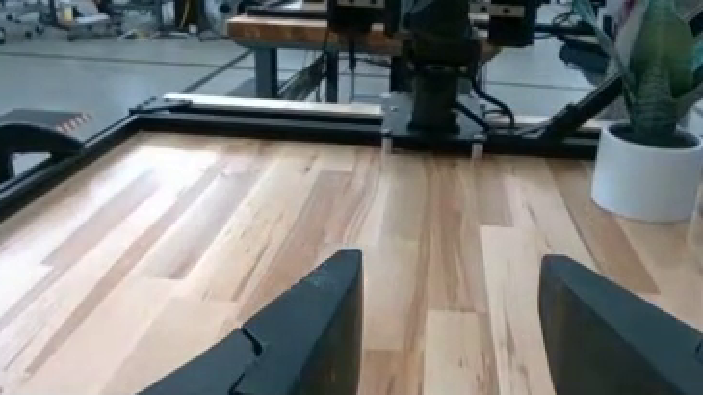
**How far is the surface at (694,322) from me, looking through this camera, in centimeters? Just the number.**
42.2

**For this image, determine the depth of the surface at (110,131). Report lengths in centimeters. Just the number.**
76.5

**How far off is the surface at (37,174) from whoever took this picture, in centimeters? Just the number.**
63.5

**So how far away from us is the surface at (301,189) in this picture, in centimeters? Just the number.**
65.0

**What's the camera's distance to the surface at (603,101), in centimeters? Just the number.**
70.3

